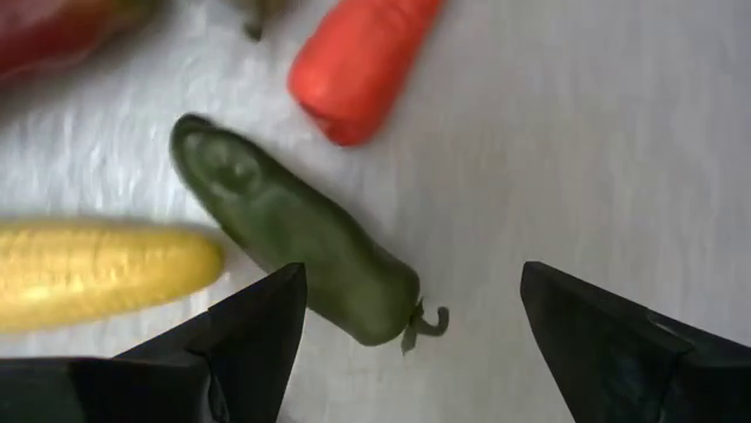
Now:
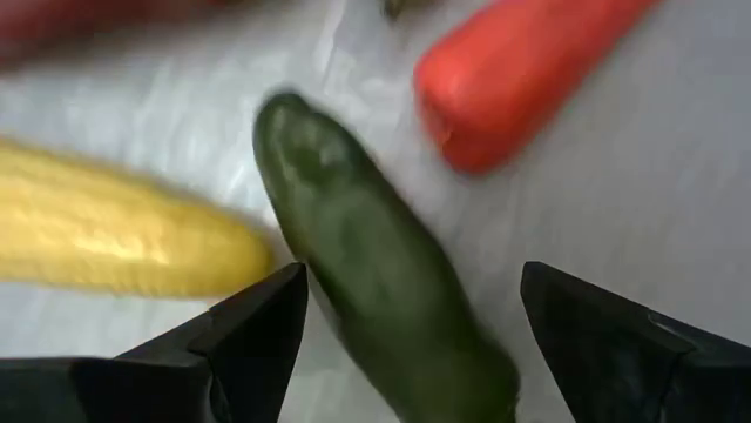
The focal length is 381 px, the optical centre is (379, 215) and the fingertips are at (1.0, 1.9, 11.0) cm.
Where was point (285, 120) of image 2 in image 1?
[196, 145]
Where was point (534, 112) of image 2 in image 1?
[382, 96]
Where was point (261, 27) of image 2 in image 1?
[142, 61]
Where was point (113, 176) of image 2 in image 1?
[63, 227]
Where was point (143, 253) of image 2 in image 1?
[118, 280]
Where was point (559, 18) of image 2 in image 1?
[380, 24]
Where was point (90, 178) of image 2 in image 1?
[45, 234]
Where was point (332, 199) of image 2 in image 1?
[254, 198]
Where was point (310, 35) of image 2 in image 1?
[192, 61]
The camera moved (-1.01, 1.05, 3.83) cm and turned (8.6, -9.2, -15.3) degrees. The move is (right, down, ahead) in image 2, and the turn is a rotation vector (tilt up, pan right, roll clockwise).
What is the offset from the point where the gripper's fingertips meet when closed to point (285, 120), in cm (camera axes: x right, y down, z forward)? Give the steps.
Match in image 1: (196, 145)
Lens distortion: small
Corrected for the turn = (196, 145) rotated by (-8.6, 9.2, 15.3) degrees = (284, 170)
Parallax in y = 170 - 120 = 50 px
Pixels from centre = 170 - 215 = -45 px
Depth = (focal length × move down - pixels from centre × move ahead) / parallax = (381 × 1.05 - (-45) × 3.83) / 50 = (400.05 - (-172.35)) / 50 = 572.4 / 50 = 11.4 cm
Right of the camera = (x - centre x) × depth / focal length = (285 - 379) × 11.4 / 381 = -2.8 cm
Down from the camera = (y - centre y) × depth / focal length = (120 - 215) × 11.4 / 381 = -2.8 cm
Offset = (right, down, depth) - fingertips = (-2.8, -2.8, 11.4) - (1.0, 1.9, 11.0) = (-3.8, -4.7, 0.4) cm
Is that point where the fingertips would close? no
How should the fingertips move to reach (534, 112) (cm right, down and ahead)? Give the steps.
Match in image 1: (382, 96)
Lens distortion: small
Corrected for the turn = (382, 96) rotated by (-8.6, 9.2, 15.3) degrees = (466, 167)
Parallax in x = 466 - 534 = -68 px
Pixels from centre = 466 - 379 = 87 px
Depth = (focal length × move right - pixels from centre × move ahead) / parallax = (381 × (-1.01) - 87 × 3.83) / (-68) = (-384.81 - 333.21) / (-68) = -718.02 / (-68) = 10.6 cm
Right of the camera = (x - centre x) × depth / focal length = (534 - 379) × 10.6 / 381 = 4.3 cm
Down from the camera = (y - centre y) × depth / focal length = (112 - 215) × 10.6 / 381 = -2.9 cm
Offset = (right, down, depth) - fingertips = (4.3, -2.9, 10.6) - (1.0, 1.9, 11.0) = (3.3, -4.8, -0.4) cm
Is that point where the fingertips would close? no
